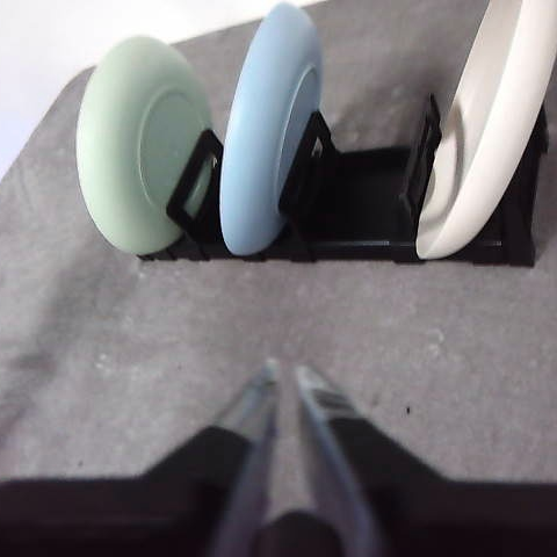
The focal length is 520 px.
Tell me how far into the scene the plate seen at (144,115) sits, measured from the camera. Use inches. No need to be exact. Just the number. 17
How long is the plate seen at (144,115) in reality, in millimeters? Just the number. 182
